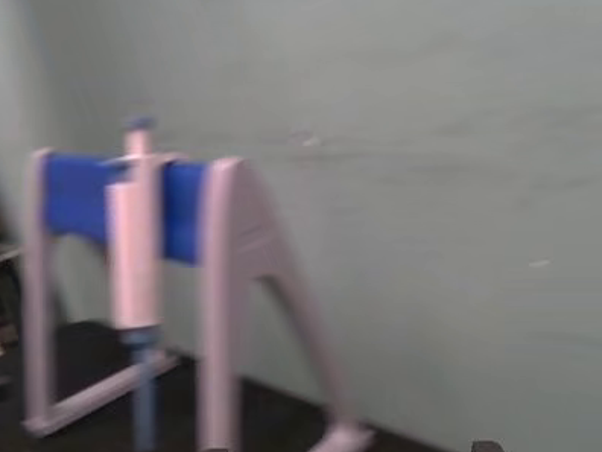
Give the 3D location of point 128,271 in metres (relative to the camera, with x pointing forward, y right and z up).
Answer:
(0.416, -0.119, -0.032)

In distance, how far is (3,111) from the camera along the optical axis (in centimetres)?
146.6

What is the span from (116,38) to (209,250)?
2.611 feet

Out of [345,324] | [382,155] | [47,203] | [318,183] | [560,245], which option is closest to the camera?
[47,203]

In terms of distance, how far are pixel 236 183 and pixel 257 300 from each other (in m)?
0.663

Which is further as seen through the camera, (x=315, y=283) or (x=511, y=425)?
(x=315, y=283)

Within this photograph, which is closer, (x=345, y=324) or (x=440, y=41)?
(x=440, y=41)

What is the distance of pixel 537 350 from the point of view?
694mm

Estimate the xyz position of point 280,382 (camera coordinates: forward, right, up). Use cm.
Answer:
(106.3, -3.6, -28.1)

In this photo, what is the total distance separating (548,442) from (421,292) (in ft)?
0.796

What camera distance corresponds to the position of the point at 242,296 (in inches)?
15.53

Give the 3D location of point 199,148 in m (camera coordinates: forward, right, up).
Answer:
(0.995, -0.165, 0.127)

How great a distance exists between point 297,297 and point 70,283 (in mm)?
1334

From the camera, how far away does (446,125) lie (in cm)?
68.0

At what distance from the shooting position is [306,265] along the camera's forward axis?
2.997 ft

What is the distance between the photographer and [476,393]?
2.554 feet

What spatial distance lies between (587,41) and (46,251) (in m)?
0.546

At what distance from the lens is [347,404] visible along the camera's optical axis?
0.491 metres

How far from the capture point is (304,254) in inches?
35.77

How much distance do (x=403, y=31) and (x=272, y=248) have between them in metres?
0.384

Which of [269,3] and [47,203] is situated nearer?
[47,203]

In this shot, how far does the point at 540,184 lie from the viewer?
0.629 meters

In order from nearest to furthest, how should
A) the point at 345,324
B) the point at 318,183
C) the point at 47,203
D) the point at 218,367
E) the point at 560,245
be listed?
the point at 218,367, the point at 47,203, the point at 560,245, the point at 318,183, the point at 345,324
